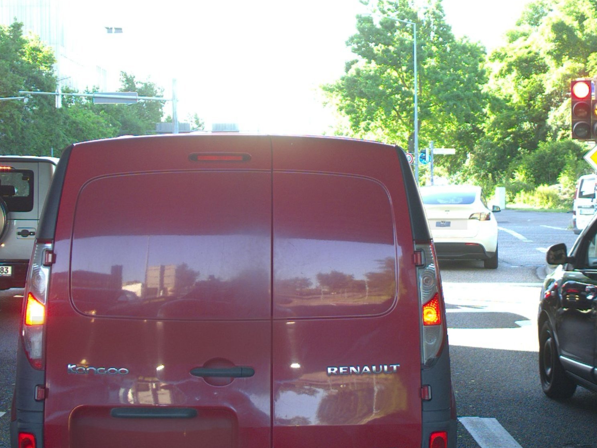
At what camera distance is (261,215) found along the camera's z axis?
509 centimetres

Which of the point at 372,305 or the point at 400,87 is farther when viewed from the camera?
the point at 400,87

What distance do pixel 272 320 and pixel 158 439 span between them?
60cm

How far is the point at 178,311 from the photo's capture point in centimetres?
510

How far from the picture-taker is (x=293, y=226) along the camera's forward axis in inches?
200

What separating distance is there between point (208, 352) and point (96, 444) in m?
0.53

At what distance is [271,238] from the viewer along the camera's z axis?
5081 millimetres

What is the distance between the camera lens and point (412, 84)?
73277 mm

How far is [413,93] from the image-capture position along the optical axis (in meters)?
73.1

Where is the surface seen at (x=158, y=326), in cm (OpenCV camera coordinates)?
(-51, 37, 504)

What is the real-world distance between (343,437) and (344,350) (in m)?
0.32

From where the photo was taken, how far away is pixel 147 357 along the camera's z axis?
508cm

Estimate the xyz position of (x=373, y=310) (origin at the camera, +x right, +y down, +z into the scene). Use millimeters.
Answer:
(278, 318, 5123)

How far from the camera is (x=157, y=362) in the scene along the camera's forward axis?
5.05 metres

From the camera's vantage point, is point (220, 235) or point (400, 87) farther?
point (400, 87)

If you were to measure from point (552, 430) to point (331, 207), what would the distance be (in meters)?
4.50

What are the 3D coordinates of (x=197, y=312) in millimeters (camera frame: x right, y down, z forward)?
(-370, 320, 5062)

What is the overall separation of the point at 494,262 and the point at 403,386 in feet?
78.0

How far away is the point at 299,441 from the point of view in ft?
16.5

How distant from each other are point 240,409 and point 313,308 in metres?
0.46

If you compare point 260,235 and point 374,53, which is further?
point 374,53
